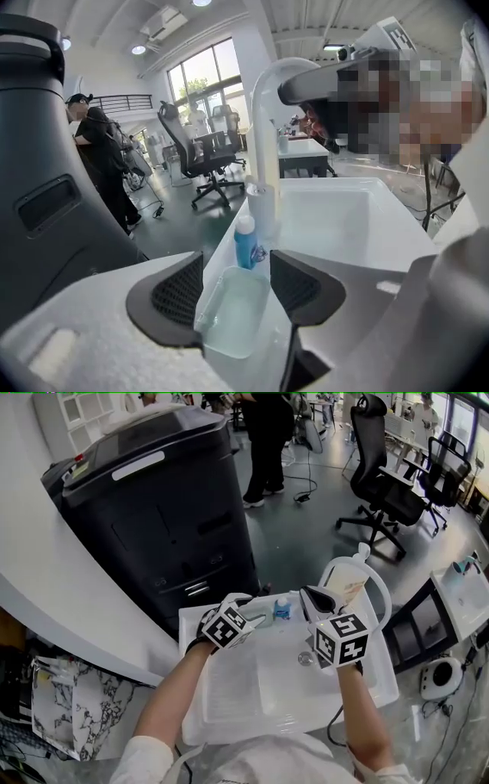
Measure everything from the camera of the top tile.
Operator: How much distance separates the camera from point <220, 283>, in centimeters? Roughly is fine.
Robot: 18cm from the camera.
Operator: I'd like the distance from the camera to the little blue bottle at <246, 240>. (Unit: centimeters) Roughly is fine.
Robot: The depth is 19cm.
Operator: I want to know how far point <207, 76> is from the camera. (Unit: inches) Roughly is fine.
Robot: 141in, roughly.
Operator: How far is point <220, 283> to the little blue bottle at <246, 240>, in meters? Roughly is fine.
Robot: Straight line: 0.08m.
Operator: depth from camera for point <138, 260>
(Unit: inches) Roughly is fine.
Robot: It's about 11in away.
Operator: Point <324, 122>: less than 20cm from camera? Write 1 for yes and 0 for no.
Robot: 1
